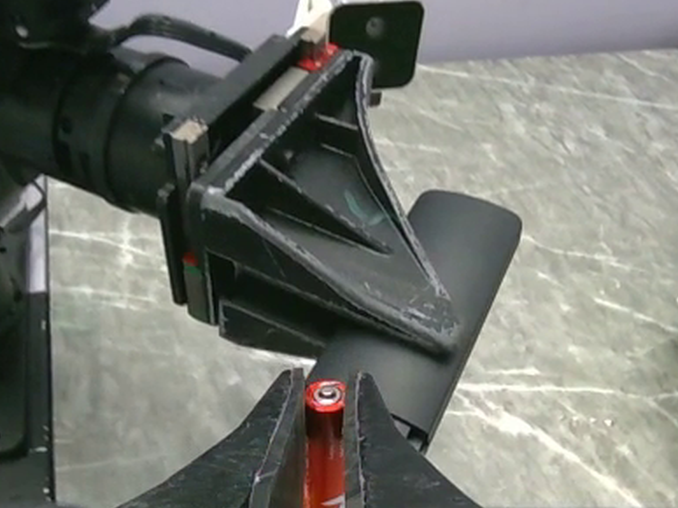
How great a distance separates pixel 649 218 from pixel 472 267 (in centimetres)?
40.0

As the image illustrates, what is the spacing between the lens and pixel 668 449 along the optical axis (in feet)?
1.33

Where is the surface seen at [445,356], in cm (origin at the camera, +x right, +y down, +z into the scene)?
(3.1, 2.9, 19.5)

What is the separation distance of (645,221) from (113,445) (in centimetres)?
43.2

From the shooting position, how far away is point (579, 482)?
0.39m

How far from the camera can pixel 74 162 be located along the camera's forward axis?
0.25 meters

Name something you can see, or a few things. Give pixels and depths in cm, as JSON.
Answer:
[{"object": "red-orange battery", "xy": [326, 475], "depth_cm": 14.1}, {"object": "remote control", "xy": [452, 282], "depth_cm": 21.1}]

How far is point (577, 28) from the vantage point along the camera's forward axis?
0.76m

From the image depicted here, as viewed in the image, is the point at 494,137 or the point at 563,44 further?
the point at 563,44

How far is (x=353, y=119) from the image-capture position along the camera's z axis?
0.24 m

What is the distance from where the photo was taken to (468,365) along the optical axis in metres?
0.44

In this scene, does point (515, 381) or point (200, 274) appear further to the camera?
point (515, 381)

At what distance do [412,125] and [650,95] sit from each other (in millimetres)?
261

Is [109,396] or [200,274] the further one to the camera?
[109,396]

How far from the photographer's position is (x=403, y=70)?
307 millimetres

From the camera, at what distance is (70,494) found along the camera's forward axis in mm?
355

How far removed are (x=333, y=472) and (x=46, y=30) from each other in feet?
0.60

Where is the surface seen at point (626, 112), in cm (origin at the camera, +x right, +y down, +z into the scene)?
(27.4, -13.4, 66.1)
